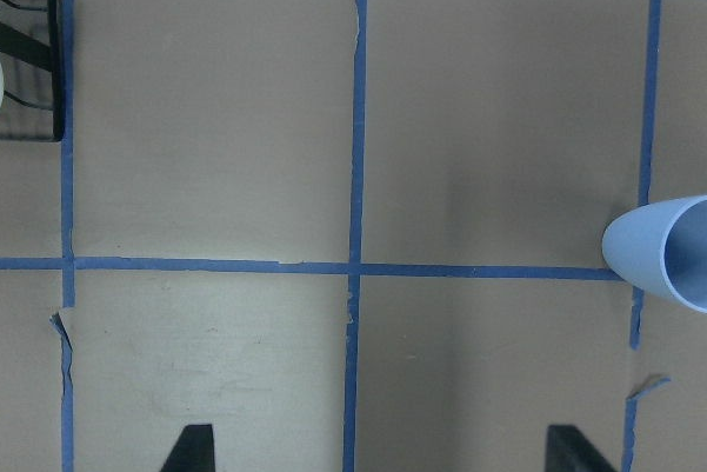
(1) In gripper-forward terms, how far away is the cup at pixel 655,243 from the tips, in centimeters? Digits only.
Solution: 20.8
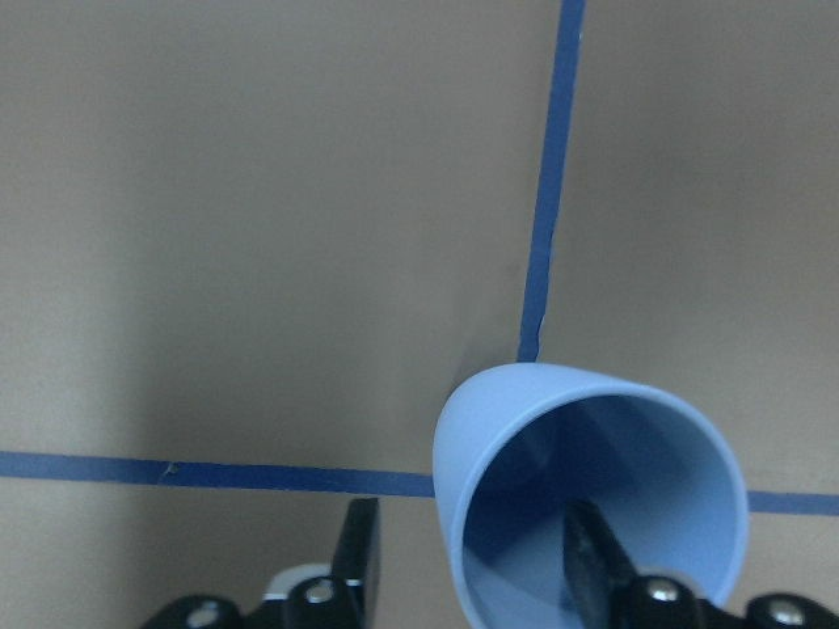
(2) In gripper-forward terms, how far away is the cup from the tips, in centimeters? Digits only.
Solution: 9.7
